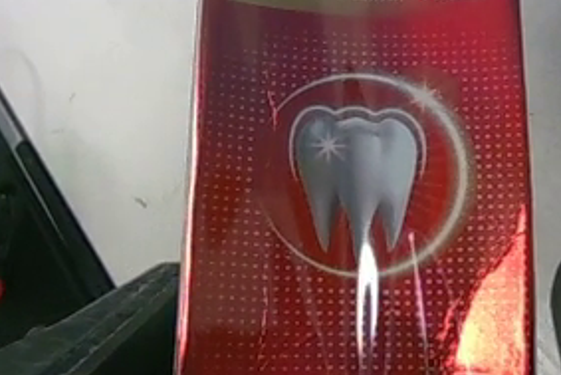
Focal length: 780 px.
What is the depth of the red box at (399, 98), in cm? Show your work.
Physical span ≈ 5.1 cm
Opposite edges: (197, 98), (524, 98)
Span in pixels = 524 − 197 = 327 px
Depth = focal length × physical span / span in pixels = 780 × 5.1 / 327 = 12.2 cm
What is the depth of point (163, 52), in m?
0.391
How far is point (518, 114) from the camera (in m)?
0.123
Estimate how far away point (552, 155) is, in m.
0.271
